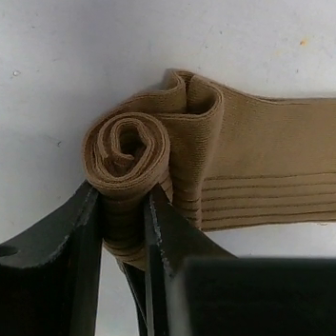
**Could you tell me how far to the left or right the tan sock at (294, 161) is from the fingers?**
8.9 cm to the right

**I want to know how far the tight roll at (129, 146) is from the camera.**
14.7 cm

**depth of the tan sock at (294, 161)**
20.0 cm

